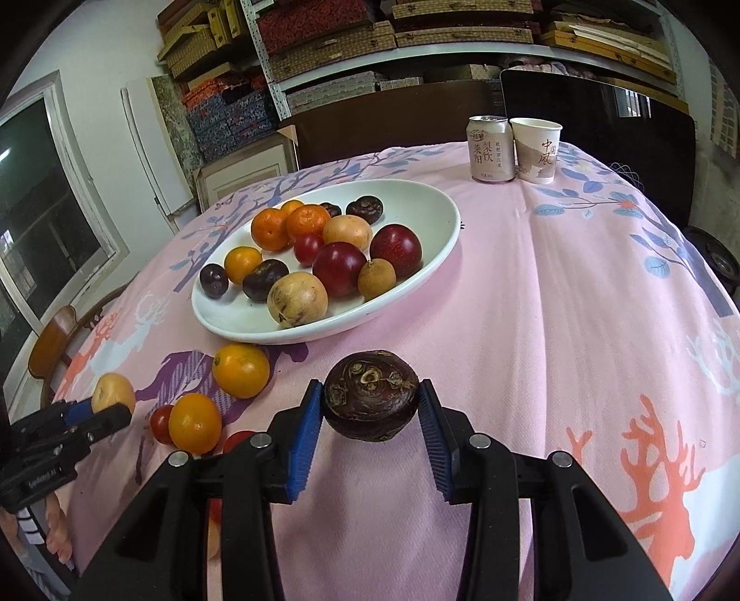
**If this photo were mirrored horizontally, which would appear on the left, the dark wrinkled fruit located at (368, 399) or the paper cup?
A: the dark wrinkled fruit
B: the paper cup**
B

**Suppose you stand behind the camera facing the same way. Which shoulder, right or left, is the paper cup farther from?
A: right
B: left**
B

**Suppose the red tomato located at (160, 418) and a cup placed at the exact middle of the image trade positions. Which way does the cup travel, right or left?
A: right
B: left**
B

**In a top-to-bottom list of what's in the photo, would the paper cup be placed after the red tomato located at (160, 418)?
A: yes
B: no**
B

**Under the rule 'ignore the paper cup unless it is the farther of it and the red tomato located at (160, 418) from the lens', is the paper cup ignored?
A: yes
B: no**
B

